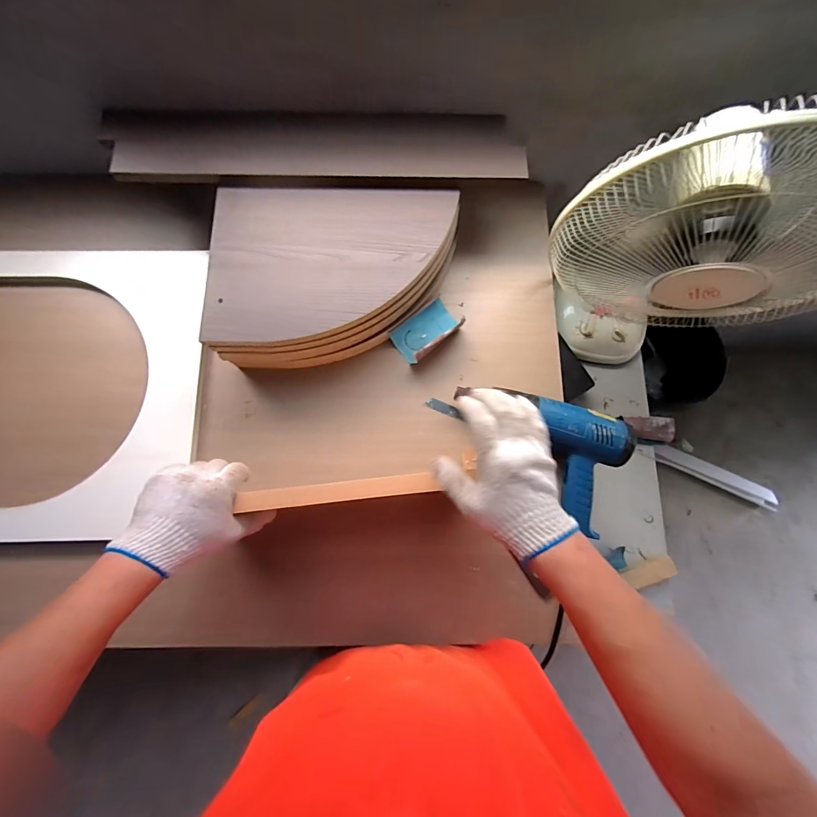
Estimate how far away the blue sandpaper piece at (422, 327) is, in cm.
63.3
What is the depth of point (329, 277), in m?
0.566
